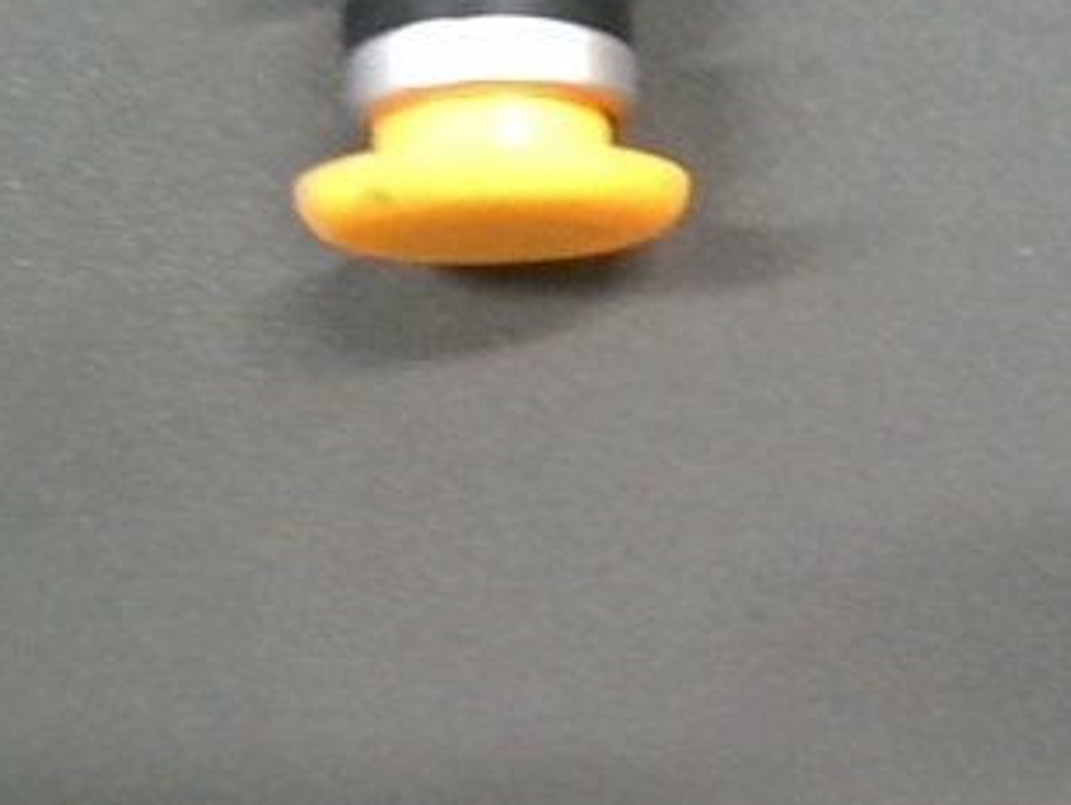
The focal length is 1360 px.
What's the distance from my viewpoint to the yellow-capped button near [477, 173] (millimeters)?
I'd say 124 millimeters.
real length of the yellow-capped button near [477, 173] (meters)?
Approximately 0.036 meters.
